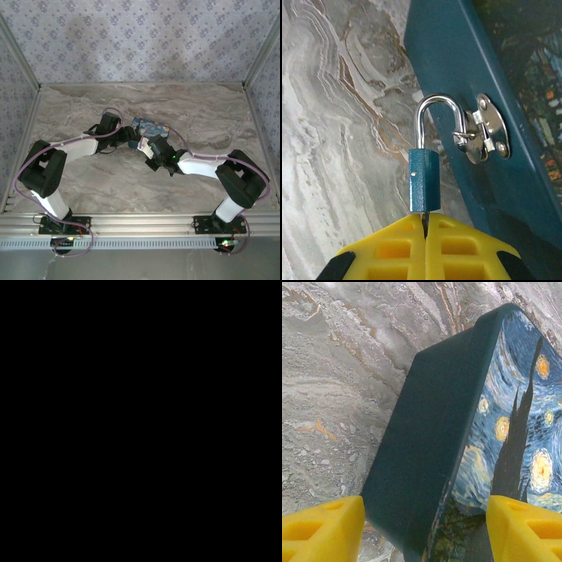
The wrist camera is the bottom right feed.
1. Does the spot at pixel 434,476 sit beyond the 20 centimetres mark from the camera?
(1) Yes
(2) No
(2)
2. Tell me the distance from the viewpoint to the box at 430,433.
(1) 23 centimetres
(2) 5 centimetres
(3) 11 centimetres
(3)
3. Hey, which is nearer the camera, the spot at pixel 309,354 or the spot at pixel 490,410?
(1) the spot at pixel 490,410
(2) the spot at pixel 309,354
(1)
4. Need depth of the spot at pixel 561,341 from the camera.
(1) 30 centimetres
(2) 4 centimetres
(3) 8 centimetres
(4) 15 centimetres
(1)
